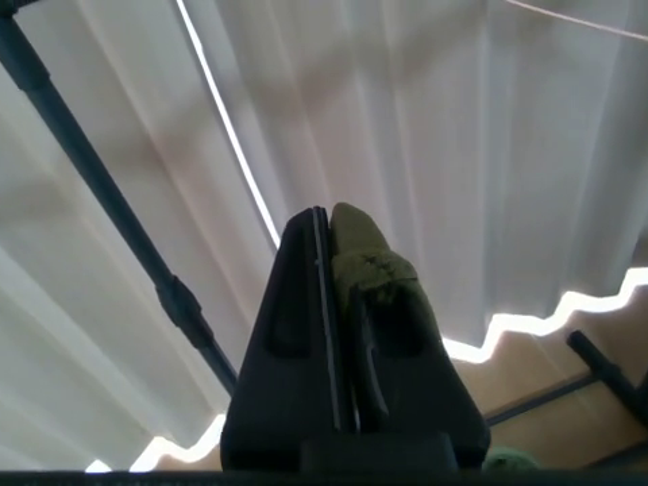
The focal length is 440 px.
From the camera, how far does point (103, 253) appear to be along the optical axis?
731 millimetres

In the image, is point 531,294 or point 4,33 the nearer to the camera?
point 4,33

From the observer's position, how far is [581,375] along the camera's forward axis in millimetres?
1116

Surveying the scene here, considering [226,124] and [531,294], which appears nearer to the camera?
[226,124]

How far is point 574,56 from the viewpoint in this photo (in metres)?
0.74

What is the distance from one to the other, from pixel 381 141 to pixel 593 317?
84.7cm

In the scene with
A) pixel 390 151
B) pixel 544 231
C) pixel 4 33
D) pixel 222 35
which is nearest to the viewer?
pixel 4 33

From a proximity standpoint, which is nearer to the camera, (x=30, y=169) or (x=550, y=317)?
(x=30, y=169)

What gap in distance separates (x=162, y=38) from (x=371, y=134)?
1.128 feet

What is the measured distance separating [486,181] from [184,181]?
0.55 metres

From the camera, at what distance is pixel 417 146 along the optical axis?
772mm

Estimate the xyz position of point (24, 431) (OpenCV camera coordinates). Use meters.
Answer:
(-0.709, 0.447, 0.990)

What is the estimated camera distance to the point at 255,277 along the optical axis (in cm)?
87.1

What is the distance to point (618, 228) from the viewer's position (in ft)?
3.43

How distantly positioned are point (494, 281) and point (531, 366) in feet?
0.90

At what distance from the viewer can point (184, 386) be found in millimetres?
1042

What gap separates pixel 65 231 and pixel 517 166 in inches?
31.95

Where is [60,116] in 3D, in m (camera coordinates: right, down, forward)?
(-0.210, -0.100, 0.335)

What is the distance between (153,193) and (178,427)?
721 mm

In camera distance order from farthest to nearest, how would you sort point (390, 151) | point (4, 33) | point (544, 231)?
point (544, 231), point (390, 151), point (4, 33)

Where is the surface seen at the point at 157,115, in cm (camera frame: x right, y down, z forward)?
(-24.0, -18.3, 61.7)

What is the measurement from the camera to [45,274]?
727mm

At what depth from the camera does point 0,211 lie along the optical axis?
62.9 centimetres
